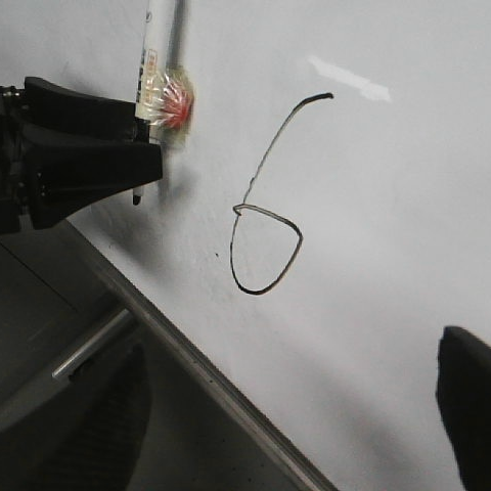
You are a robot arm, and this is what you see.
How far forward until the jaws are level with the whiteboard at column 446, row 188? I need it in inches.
4.2 inches
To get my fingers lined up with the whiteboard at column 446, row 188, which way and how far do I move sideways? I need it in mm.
66 millimetres right
